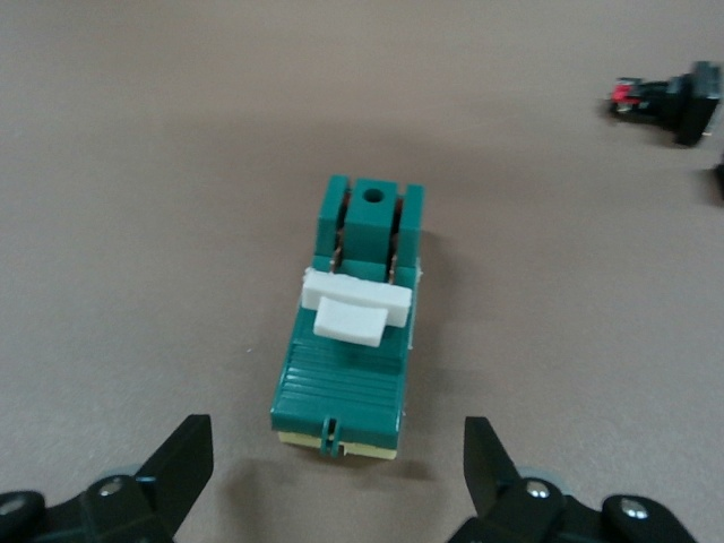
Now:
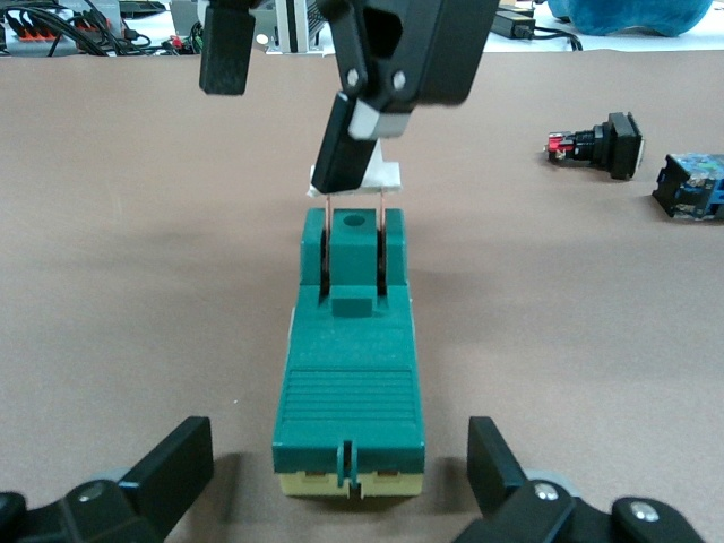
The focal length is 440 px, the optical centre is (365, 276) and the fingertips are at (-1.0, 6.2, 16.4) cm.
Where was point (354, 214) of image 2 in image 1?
[375, 187]
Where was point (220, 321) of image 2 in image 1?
[243, 267]
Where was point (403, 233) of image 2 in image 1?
[420, 215]
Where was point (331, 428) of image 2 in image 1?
[321, 405]
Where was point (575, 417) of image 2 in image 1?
[574, 405]
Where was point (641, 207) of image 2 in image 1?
[694, 184]
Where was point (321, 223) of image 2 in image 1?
[341, 195]
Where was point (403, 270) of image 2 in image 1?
[413, 254]
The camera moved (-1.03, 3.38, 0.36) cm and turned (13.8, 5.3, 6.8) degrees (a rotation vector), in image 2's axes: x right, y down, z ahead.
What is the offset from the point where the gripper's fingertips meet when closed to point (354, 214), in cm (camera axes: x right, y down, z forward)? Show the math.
Match in image 1: (375, 187)
Lens distortion: small
With the camera's turn undone = (375, 187) rotated by (-13.8, -5.3, -6.8) degrees = (330, 296)
Shift in y = 296 - 214 = 82 px
Pixels from centre = 296 - 276 = 20 px
Depth = (focal length * move down - pixels from centre * move ahead) / shift = (440 * 3.38 - 20 * 0.36) / 82 = (1487.2 - 7.2) / 82 = 1480 / 82 = 18.0 cm
Right of the camera = (x - centre x) * depth / focal length = (354 - 365) * 18.0 / 440 = -0.5 cm
Down from the camera = (y - centre y) * depth / focal length = (214 - 276) * 18.0 / 440 = -2.5 cm
Offset = (right, down, depth) - fingertips = (-0.5, -2.5, 18.0) - (-1.0, 6.2, 16.4) = (0.5, -8.7, 1.6) cm
Is that point where the fingertips would close? no
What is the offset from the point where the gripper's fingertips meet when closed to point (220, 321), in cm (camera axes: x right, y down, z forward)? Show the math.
Match in image 1: (243, 267)
Lens distortion: small
With the camera's turn undone = (243, 267) rotated by (-13.8, -5.3, -6.8) degrees = (200, 394)
Shift in y = 394 - 321 = 73 px
Pixels from centre = 394 - 276 = 118 px
Depth = (focal length * move down - pixels from centre * move ahead) / shift = (440 * 3.38 - 118 * 0.36) / 73 = (1487.2 - 42.48) / 73 = 1444.72 / 73 = 19.8 cm
Right of the camera = (x - centre x) * depth / focal length = (220 - 365) * 19.8 / 440 = -6.5 cm
Down from the camera = (y - centre y) * depth / focal length = (321 - 276) * 19.8 / 440 = 2.0 cm
Offset = (right, down, depth) - fingertips = (-6.5, 2.0, 19.8) - (-1.0, 6.2, 16.4) = (-5.5, -4.2, 3.4) cm
Is that point where the fingertips would close? no
